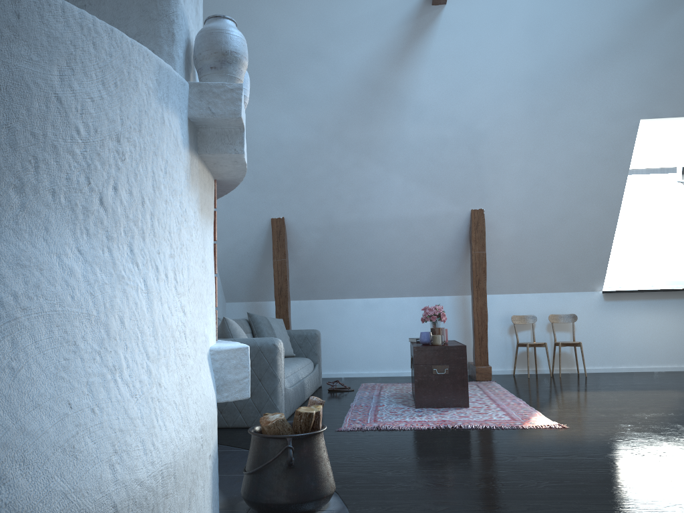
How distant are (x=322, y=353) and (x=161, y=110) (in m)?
5.65

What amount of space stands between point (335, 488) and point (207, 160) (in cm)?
141

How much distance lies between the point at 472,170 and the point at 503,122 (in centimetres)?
59

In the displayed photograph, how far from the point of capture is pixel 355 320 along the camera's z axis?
23.8 ft

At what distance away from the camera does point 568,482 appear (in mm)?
2607

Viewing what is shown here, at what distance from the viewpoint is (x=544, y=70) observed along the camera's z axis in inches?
220

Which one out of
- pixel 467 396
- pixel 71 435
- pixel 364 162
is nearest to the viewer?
pixel 71 435

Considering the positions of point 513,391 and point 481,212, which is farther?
point 481,212

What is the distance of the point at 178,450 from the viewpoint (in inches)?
61.3

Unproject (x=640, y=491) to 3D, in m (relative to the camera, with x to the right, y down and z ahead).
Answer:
(1.24, 0.97, 2.46)

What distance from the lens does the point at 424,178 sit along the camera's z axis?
20.6ft

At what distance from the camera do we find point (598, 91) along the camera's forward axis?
567 cm

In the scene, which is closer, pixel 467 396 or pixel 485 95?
pixel 467 396

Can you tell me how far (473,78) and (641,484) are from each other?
13.5 feet

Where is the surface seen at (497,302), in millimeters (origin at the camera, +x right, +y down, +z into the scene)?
(1871, 551, 7136)

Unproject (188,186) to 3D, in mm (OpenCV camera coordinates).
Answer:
(-534, -244, 2053)

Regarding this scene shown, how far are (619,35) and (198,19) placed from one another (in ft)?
14.5

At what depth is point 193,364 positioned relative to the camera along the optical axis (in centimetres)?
189

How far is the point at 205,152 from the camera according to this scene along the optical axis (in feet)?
7.19

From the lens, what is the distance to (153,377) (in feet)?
5.12

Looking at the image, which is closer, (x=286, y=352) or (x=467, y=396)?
(x=467, y=396)

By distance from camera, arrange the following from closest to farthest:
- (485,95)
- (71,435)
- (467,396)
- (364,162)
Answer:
(71,435) → (467,396) → (485,95) → (364,162)

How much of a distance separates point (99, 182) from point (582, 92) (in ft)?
17.2
